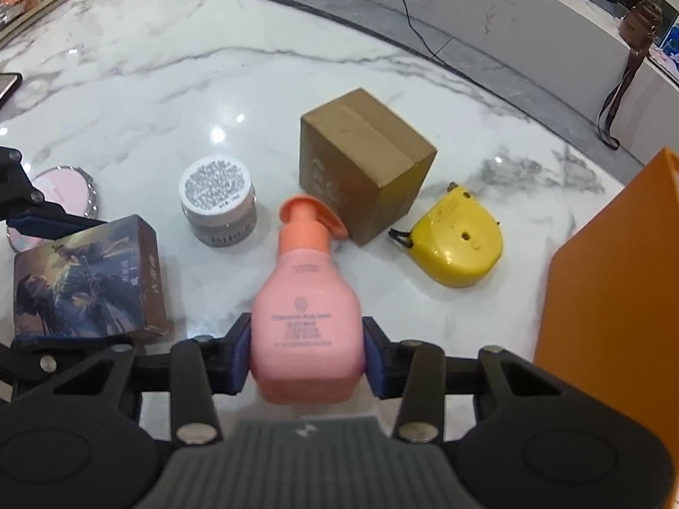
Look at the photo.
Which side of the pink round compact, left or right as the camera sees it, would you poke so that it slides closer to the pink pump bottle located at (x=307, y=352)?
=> left
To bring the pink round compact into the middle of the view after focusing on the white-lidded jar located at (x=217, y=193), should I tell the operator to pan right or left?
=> left
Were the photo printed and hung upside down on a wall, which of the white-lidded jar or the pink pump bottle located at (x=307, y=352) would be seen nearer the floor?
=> the white-lidded jar
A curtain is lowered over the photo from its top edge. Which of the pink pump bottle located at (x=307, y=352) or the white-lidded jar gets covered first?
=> the white-lidded jar
